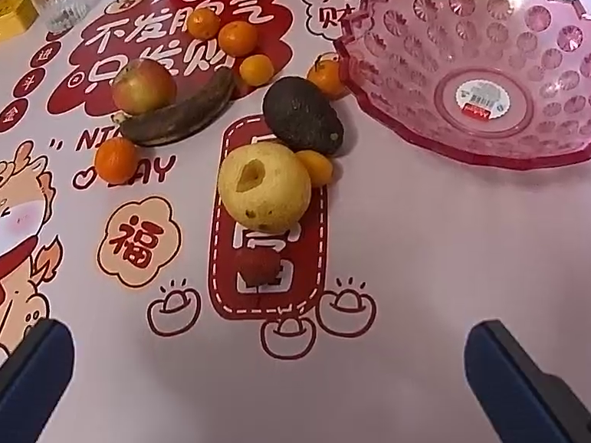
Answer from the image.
the yellow pear at x=265, y=182 ↔ the dark avocado at x=303, y=114 distance:
8.2 cm.
the red-green apple depth (from camera):
45.4 cm.
the red-green apple aperture needed:
6.6 cm.
estimated depth of the dark avocado:
38.9 cm.
the browned banana-the small red fruit closer to camera:
The small red fruit.
